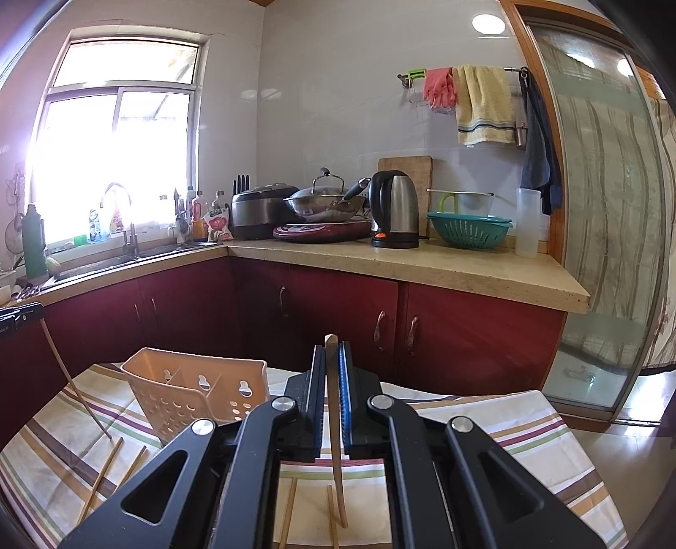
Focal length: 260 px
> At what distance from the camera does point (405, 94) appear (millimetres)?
Approximately 903 mm.
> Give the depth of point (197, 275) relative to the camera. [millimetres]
It's about 892 mm away.
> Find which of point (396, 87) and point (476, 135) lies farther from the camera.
It would be point (396, 87).
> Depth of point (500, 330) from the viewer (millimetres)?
It's about 449 mm away.
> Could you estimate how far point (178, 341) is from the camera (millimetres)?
The camera is 853 mm from point (178, 341).
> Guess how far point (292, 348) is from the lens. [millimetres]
About 869 mm.
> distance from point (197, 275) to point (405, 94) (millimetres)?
My estimate is 1195 mm.
